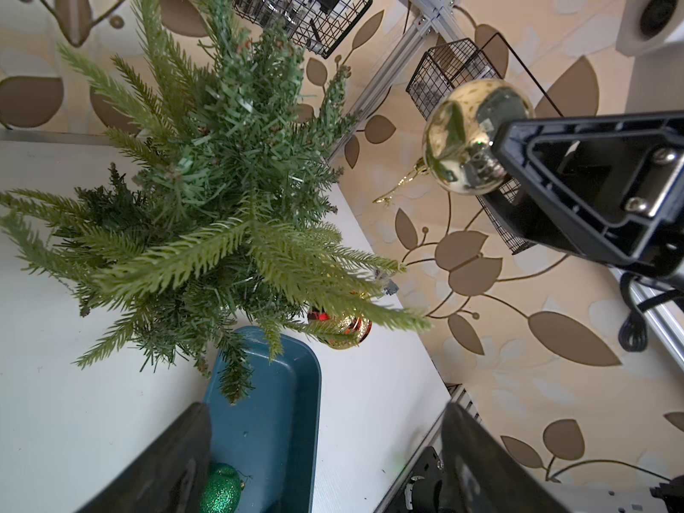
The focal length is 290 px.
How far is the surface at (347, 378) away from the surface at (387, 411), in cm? ~11.0 centimeters
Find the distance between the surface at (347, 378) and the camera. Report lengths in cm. ~55.1 centimeters
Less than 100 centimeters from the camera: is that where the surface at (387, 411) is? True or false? True
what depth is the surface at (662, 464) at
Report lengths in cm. ~54.9 centimeters
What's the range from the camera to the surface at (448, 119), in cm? ~16.8 centimeters
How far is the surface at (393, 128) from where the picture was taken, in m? ~0.759 meters
